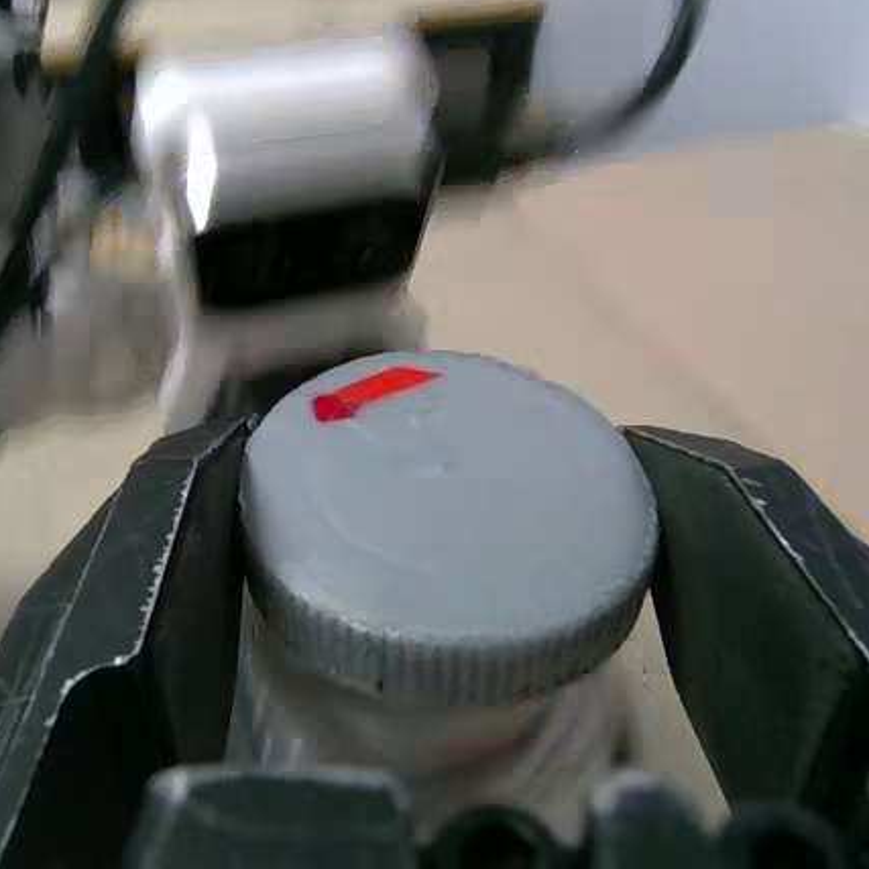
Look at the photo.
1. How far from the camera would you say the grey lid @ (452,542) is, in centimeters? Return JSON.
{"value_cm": 8.3}
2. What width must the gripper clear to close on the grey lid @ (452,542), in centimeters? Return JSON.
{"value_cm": 4.3}
